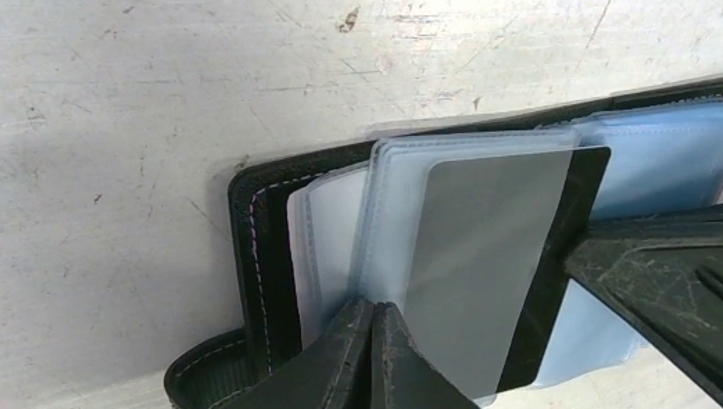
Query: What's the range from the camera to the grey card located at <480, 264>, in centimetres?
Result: 15.5 cm
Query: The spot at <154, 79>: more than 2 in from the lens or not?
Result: yes
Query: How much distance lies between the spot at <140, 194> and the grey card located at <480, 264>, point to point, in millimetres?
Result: 85 mm
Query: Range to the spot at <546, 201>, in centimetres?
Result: 15.4 cm
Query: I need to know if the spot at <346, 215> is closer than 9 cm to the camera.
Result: no
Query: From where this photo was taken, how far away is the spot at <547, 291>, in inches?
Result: 6.8 in
